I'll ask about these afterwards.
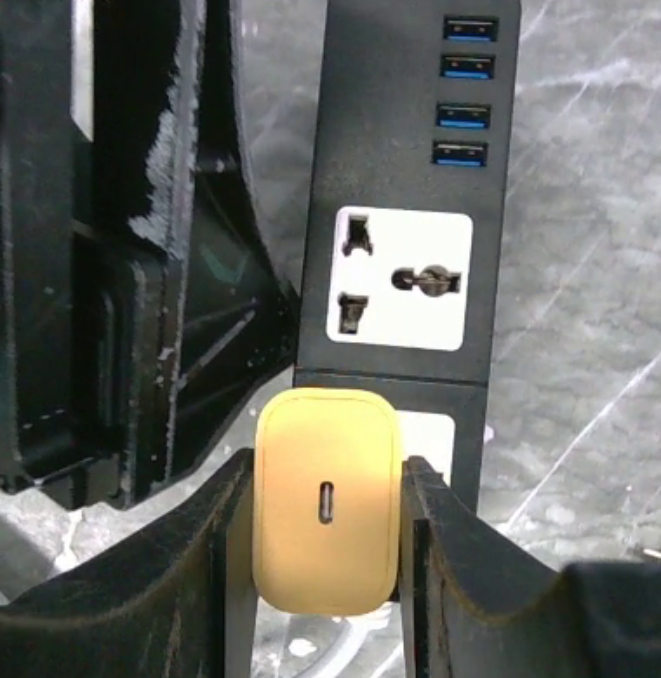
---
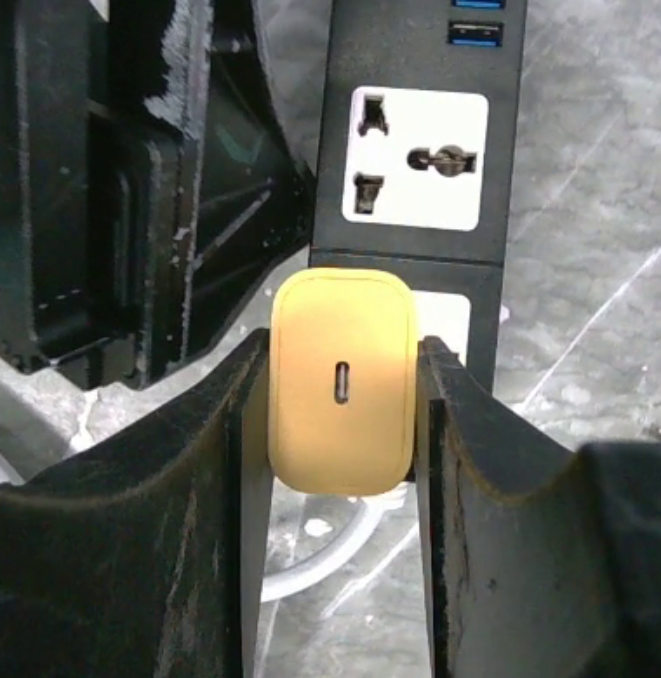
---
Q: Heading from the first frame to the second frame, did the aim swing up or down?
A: down
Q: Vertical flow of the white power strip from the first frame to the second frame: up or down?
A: up
